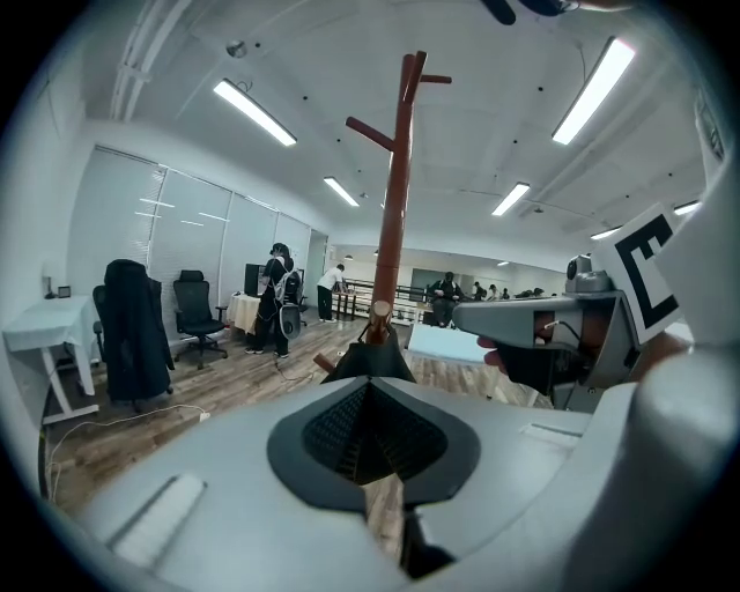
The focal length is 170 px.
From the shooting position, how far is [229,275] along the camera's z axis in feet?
7.797

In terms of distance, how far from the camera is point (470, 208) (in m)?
3.894

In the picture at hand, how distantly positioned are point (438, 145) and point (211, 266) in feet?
13.750

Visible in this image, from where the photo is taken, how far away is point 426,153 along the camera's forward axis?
2662mm

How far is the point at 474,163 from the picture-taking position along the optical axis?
2.561 meters

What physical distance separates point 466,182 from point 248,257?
15.394 ft

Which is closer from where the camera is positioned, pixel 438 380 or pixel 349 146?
pixel 438 380

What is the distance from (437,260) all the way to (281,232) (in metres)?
3.983

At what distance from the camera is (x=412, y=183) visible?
12.347 ft

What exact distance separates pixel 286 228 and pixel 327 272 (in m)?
1.381

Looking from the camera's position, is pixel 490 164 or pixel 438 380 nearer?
pixel 438 380

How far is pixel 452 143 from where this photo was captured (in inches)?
88.95

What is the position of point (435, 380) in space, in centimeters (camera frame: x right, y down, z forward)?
(86.4, 115.2, 208.5)

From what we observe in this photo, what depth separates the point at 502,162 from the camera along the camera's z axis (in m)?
2.269

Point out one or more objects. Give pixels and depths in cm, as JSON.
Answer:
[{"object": "reddish-brown wooden coat stand", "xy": [397, 208], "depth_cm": 22.1}]

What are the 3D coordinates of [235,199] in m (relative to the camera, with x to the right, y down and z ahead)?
(-2.168, -1.527, 2.200)

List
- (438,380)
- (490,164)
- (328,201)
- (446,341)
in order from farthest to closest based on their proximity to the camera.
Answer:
(328,201), (490,164), (438,380), (446,341)

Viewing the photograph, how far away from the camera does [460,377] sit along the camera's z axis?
2.189 m
